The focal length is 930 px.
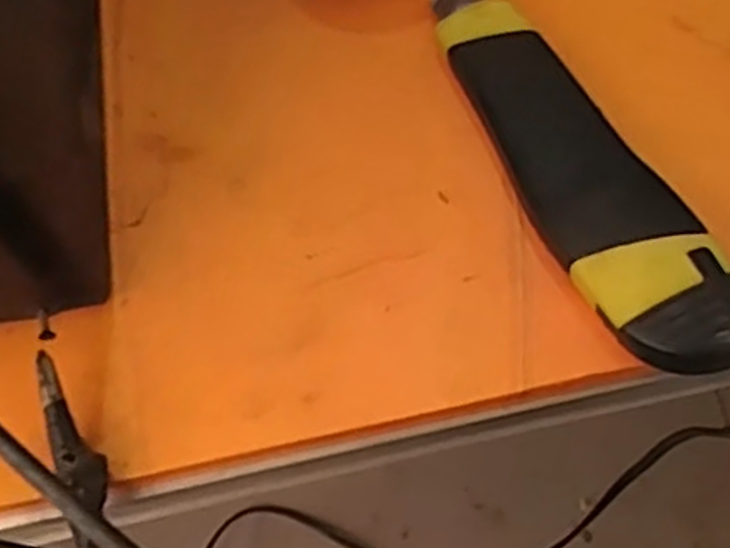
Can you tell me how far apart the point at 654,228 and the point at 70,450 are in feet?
0.566

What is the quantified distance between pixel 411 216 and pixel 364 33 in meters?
0.075

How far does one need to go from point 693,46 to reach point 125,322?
0.205m

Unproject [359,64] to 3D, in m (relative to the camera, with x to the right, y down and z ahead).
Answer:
(-0.002, -0.072, 0.319)

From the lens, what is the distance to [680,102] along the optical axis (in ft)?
0.983

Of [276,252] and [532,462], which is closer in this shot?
[276,252]

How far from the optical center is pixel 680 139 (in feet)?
0.970

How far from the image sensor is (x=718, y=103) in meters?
0.296

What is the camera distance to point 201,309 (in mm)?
285

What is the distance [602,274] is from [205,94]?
15.4 cm

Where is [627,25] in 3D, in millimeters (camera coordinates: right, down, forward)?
(90, -85, 313)

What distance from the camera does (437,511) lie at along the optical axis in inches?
30.80

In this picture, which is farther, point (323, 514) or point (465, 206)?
point (323, 514)

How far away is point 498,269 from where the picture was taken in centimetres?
27.7

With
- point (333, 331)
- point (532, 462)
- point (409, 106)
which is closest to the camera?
point (333, 331)

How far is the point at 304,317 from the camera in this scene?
0.918 ft

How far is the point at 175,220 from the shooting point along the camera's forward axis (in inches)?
11.84

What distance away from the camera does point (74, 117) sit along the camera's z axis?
0.289 m

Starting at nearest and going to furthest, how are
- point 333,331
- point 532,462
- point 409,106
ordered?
point 333,331 < point 409,106 < point 532,462

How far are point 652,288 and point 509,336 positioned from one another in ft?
0.144

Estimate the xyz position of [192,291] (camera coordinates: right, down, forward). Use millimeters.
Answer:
(-53, 5, 289)

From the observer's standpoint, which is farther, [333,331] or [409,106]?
[409,106]
